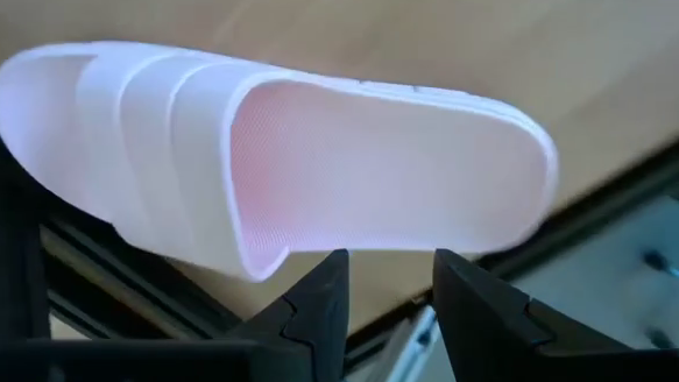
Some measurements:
1. Is the spot at 657,285 less than 18 cm away from where the picture was taken?
no
2. Is the spot at 7,171 less than 50 cm away from where the picture was taken?
yes
3. Is the spot at 539,213 less than 9 cm away from where the picture was taken?
no
4. Is the spot at 454,305 less than 5.5 cm away from where the picture was taken?
no
5. Is the spot at 183,61 less than 10 cm away from where the picture was taken?
no
